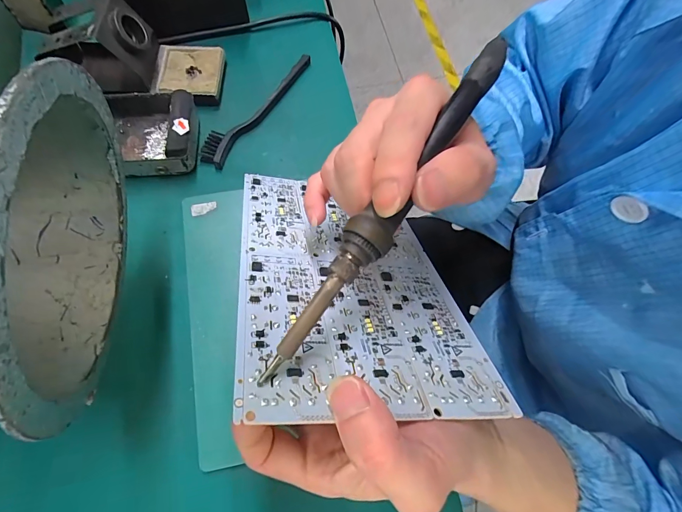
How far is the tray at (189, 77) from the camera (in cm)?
36.3
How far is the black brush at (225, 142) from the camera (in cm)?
34.8
